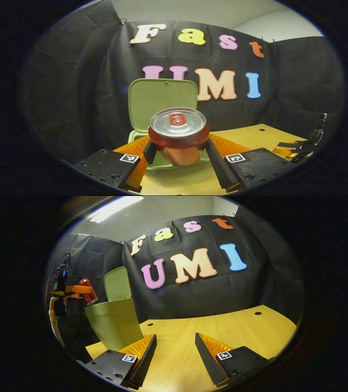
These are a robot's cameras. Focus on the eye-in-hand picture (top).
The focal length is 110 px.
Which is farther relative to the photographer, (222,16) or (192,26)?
(222,16)

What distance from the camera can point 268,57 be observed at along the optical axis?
0.697m

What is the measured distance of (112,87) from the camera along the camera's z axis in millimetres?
745

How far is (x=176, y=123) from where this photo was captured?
4.70 inches

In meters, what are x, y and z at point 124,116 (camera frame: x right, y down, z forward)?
(-0.394, 0.170, 0.768)

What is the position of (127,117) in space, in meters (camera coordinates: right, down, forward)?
(-0.364, 0.177, 0.768)

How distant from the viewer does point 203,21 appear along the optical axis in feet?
4.996

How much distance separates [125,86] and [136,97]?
1.778ft

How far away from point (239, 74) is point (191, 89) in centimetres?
67.4

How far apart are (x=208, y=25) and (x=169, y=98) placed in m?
0.926

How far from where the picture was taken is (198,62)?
2.457ft

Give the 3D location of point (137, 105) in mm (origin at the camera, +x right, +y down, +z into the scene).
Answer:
(-105, 25, 291)

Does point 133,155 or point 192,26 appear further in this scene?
point 192,26

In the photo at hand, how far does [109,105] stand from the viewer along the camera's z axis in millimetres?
750

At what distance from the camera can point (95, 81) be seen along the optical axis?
67.4cm

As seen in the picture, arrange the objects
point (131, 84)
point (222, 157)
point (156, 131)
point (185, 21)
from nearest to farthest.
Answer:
point (222, 157), point (156, 131), point (131, 84), point (185, 21)

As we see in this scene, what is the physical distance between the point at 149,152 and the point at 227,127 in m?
0.863

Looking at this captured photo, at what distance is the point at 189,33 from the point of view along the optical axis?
0.741m

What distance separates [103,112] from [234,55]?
122.8cm

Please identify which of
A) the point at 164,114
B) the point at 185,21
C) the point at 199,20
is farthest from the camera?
the point at 199,20

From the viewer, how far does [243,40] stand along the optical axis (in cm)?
71.3

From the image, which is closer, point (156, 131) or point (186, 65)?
point (156, 131)

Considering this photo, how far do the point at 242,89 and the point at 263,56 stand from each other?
1.636ft
